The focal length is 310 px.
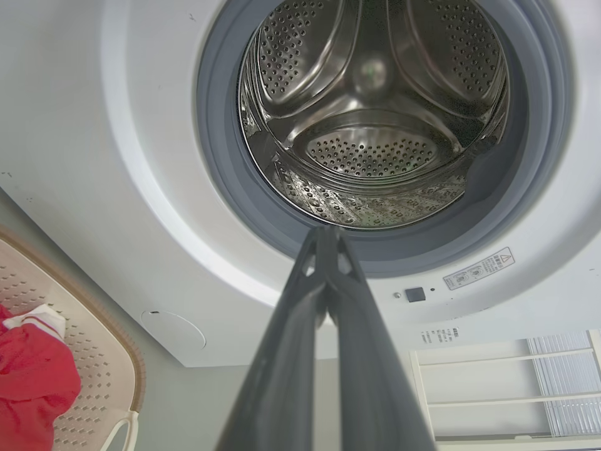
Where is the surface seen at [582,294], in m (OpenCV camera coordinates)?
(0.316, 0.079, 0.309)

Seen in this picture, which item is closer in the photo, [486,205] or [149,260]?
[486,205]

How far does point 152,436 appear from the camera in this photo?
0.549 m

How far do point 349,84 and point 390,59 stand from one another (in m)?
0.094

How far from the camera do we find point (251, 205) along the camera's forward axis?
1.194 ft

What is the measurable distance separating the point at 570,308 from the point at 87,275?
0.661m

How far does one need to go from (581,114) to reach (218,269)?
42.0 centimetres

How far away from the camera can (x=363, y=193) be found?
727 millimetres

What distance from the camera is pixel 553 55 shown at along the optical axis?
8.35 inches

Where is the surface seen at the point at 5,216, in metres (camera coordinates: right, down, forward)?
(-0.395, -0.012, 0.436)

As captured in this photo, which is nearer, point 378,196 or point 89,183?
point 89,183

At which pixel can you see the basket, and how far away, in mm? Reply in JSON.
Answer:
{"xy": [96, 351], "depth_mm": 400}

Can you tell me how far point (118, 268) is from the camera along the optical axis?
1.505 ft

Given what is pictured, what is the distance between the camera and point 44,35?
0.918ft

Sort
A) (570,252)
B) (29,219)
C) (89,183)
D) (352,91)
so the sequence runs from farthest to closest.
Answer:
1. (352,91)
2. (29,219)
3. (89,183)
4. (570,252)

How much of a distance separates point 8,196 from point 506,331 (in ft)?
2.229

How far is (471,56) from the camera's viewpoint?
52.6cm

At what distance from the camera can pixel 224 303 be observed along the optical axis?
1.479 ft
